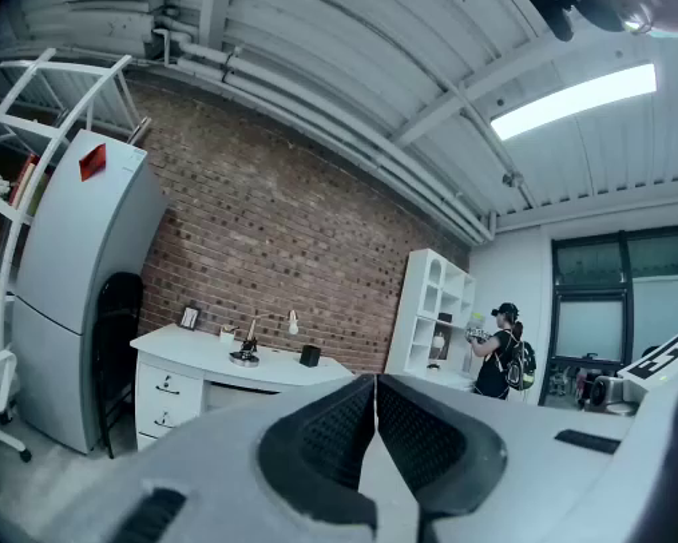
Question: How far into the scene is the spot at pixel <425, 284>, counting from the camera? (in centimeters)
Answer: 171.8 centimeters

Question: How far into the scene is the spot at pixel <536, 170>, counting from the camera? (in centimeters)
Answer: 140.8 centimeters

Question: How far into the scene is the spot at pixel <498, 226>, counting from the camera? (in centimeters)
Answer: 226.9 centimeters

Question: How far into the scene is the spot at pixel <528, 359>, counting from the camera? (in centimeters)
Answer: 91.3 centimeters

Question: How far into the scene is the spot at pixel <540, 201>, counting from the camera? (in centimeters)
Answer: 172.3 centimeters

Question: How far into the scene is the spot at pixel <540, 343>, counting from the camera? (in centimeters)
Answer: 146.4 centimeters

